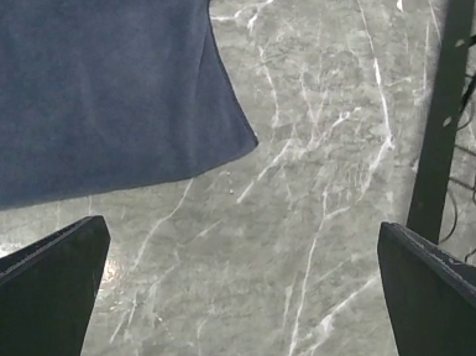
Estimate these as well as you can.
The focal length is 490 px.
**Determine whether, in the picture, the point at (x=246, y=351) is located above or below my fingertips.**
below

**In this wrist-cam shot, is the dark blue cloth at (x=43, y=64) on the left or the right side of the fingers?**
left

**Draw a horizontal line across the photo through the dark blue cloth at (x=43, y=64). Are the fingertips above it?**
no

